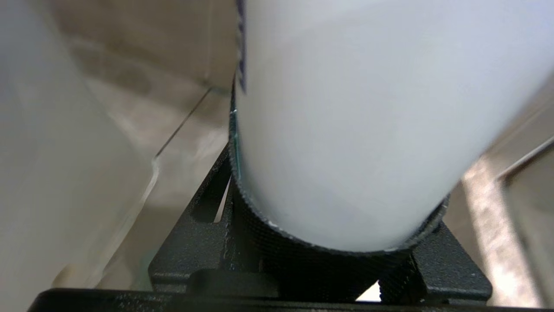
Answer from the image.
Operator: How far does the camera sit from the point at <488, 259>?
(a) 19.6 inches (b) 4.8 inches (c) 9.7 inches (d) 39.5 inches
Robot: (c) 9.7 inches
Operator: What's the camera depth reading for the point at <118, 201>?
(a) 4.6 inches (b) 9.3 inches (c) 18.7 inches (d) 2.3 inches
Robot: (b) 9.3 inches
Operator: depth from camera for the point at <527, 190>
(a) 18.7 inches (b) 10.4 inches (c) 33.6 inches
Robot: (b) 10.4 inches
